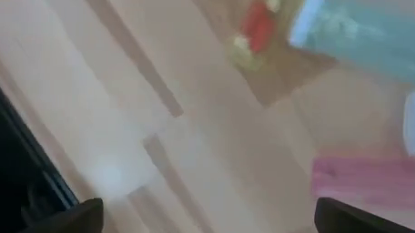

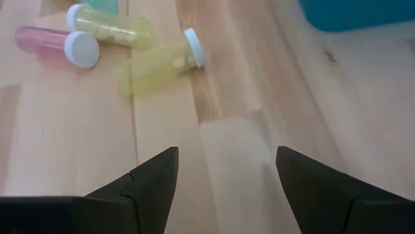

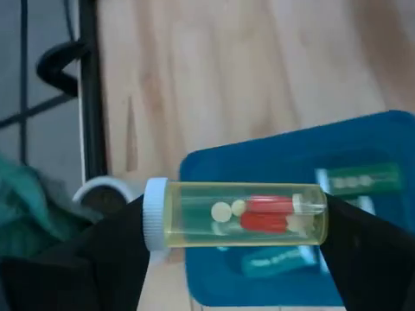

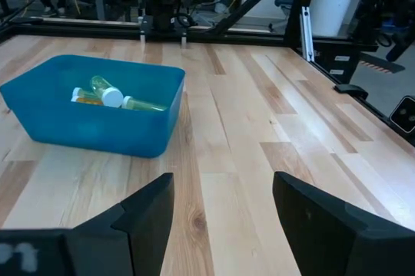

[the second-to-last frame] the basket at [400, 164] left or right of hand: right
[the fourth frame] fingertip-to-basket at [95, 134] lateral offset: left: 13.2 centimetres
